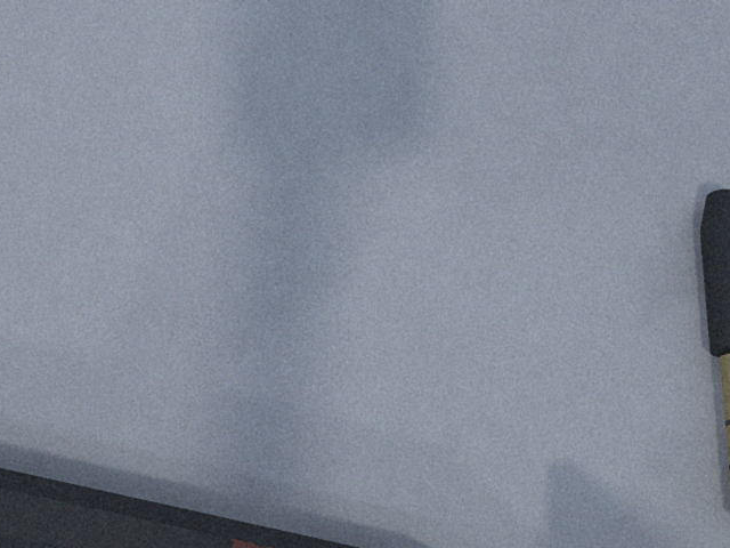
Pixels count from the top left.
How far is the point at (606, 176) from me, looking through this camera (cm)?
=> 15.6 cm.
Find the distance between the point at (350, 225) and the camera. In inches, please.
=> 5.6 in.
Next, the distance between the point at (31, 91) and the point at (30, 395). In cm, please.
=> 5.1 cm.
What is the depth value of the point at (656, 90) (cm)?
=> 16.5 cm.
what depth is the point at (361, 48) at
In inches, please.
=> 6.1 in.
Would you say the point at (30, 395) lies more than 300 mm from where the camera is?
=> Nope.
